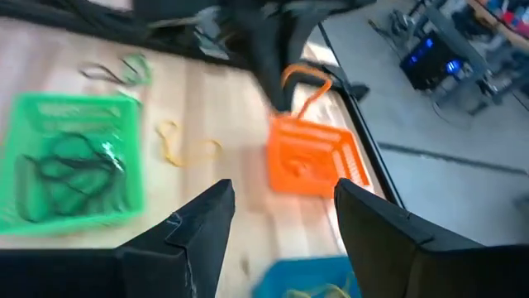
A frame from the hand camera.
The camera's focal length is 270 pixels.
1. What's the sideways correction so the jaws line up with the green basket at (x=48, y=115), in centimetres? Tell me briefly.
25.5 centimetres to the left, more or less.
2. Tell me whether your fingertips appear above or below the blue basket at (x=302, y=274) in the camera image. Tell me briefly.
In the camera image, the fingertips are above the blue basket at (x=302, y=274).
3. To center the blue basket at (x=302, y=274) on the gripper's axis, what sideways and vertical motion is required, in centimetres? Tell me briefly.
Just 3.6 centimetres to the right and 20.2 centimetres down.
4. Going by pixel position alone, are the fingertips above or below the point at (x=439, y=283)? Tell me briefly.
The fingertips appear above the point at (x=439, y=283) in the camera image.
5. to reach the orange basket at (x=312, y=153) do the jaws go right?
yep
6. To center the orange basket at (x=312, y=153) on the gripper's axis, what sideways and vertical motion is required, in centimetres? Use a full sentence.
The gripper should go 7.5 centimetres to the right and 12.1 centimetres down.
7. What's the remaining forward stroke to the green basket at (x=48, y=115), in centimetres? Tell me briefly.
Looks like 19.9 centimetres.
